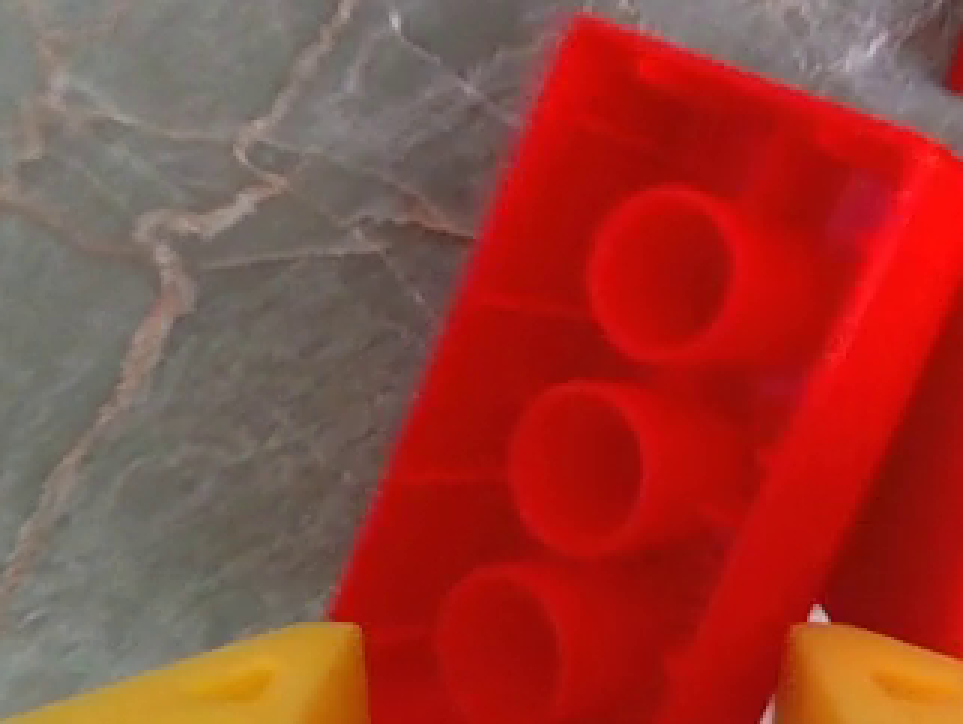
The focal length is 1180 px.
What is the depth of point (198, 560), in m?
0.113
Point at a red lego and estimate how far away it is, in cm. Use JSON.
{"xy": [719, 267], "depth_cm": 8.6}
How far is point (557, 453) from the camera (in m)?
0.087
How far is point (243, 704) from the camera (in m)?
0.076
